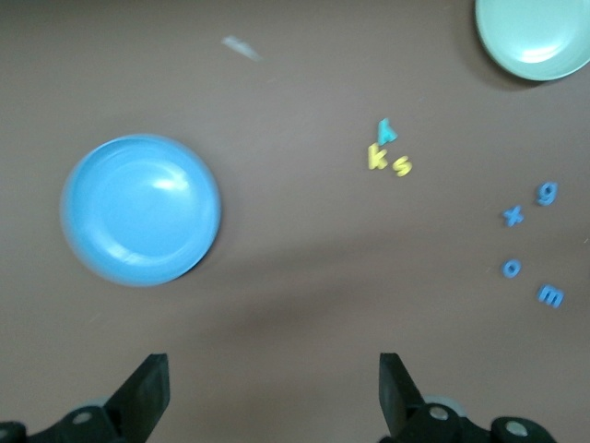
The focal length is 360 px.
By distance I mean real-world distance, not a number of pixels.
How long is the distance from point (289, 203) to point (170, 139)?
18.5 cm

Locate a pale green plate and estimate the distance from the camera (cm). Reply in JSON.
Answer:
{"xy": [535, 37], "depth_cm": 50.6}

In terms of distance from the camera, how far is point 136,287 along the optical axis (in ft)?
1.66

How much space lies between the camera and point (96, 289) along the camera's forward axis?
0.50 meters

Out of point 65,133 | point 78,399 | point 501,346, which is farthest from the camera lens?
point 501,346

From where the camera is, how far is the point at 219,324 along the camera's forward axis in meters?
0.52

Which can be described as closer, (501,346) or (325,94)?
(325,94)

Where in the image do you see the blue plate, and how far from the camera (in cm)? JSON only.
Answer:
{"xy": [140, 211], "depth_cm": 48.8}

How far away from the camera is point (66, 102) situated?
47.3cm

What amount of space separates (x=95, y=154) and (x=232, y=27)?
0.816ft

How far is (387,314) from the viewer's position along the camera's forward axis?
0.54m

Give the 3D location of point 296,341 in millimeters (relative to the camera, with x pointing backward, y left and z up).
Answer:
(-532, 2, -173)

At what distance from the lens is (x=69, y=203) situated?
46.4 cm

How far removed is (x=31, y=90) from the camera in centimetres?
46.8

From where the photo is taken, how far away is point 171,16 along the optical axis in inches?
18.56

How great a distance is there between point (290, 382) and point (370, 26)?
52.7 centimetres

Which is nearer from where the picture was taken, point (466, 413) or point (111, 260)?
point (111, 260)

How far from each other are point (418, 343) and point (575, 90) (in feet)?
1.46

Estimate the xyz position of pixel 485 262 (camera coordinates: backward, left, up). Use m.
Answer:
(-0.543, -0.287, -0.057)
